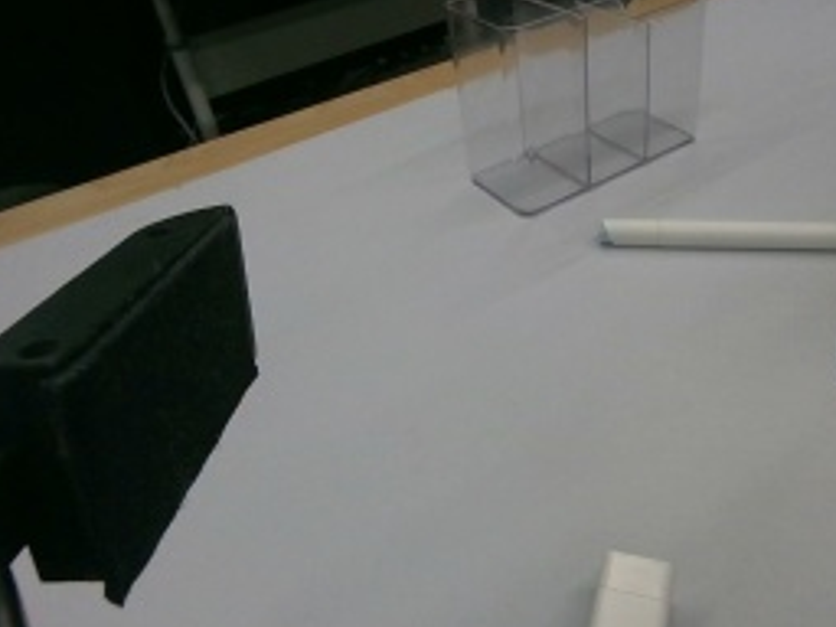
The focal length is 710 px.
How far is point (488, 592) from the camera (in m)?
0.214
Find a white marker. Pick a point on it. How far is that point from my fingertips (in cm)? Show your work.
Where the fingertips would meet: pixel (562, 283), depth ≈ 11.2 cm
White marker: pixel (644, 586), depth ≈ 19.0 cm
Ahead = object depth - fingertip depth = 19.0 - 11.2 = 7.8 cm
Right of the fingertips ≈ 2.9 cm
Down from the fingertips ≈ 8.3 cm
Distance = sqrt(ahead^2 + right^2 + down^2) = sqrt(7.8^2 + 2.9^2 + 8.3^2) = 11.8 cm
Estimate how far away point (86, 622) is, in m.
0.219
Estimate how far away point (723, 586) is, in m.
0.207
